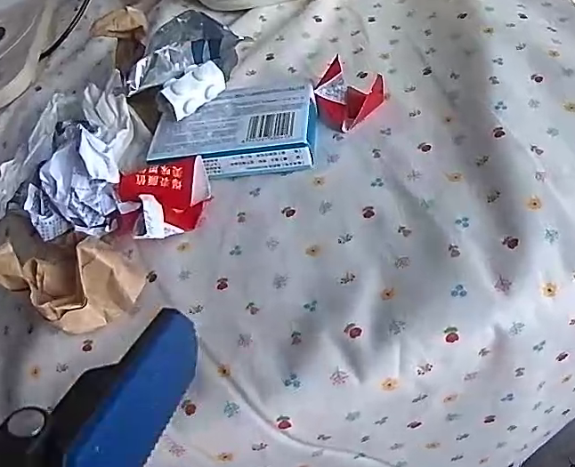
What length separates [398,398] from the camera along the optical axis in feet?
0.823

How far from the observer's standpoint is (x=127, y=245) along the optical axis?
331 millimetres

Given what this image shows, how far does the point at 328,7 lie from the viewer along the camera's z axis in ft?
1.417

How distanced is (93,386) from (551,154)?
10.39 inches

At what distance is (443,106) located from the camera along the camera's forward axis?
12.85 inches

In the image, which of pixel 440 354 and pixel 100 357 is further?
pixel 100 357

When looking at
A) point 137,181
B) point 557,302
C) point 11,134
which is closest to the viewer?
point 557,302

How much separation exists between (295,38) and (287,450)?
11.85 inches

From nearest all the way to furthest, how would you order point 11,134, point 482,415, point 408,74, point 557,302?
point 557,302, point 482,415, point 408,74, point 11,134

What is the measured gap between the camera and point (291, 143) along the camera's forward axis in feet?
1.023

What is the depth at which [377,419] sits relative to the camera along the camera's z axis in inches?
10.26

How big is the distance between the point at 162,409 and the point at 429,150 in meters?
0.244

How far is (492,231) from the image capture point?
260 millimetres

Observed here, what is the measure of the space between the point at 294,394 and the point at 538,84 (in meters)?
0.233

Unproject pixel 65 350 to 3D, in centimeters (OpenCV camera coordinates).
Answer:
(-12.9, 6.9, 29.1)

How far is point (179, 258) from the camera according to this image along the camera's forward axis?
314 millimetres

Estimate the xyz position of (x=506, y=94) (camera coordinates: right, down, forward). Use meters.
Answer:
(0.131, -0.083, 0.303)

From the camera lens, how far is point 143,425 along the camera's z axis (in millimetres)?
102

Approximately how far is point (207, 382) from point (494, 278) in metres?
0.146

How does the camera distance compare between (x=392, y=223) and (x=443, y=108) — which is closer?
(x=392, y=223)

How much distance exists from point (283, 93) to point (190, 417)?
204 mm

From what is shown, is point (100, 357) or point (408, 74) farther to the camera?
point (408, 74)

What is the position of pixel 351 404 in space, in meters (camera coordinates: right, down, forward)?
(0.027, 0.080, 0.245)
